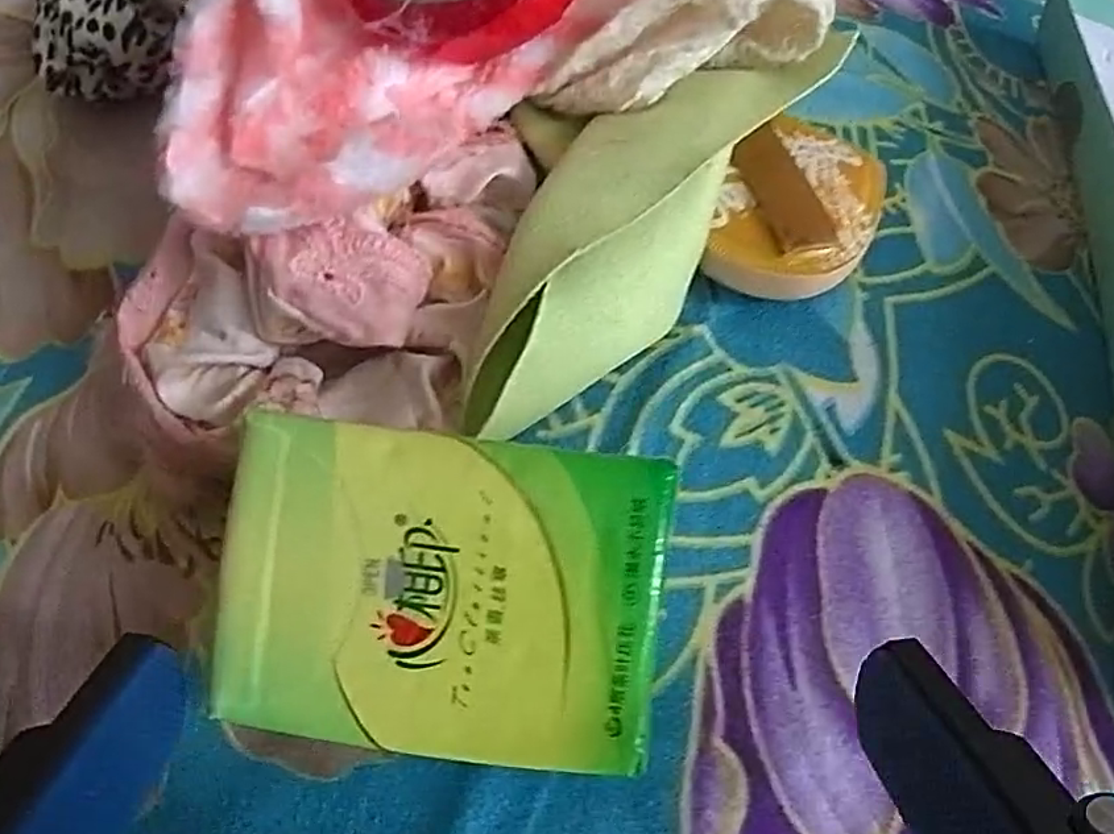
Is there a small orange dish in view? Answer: yes
